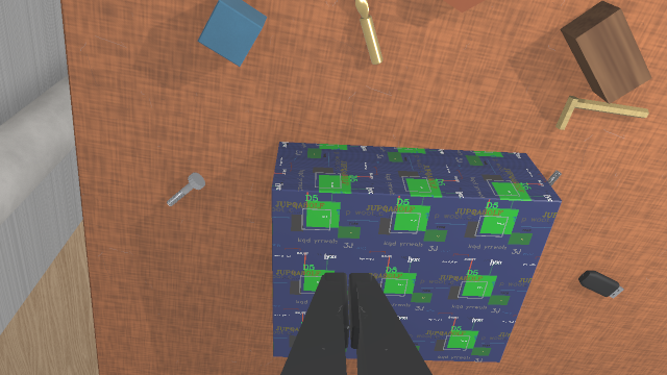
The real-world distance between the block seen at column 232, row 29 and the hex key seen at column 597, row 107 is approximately 27.8 cm.
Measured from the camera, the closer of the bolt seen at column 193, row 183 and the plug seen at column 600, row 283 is the bolt.
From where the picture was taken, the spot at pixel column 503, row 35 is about 34.3 cm away.
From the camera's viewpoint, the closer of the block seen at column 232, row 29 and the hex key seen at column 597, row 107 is the block.
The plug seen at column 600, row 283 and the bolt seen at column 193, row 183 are 39.5 cm apart.
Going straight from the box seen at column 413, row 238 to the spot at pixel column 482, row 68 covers 13.7 cm.
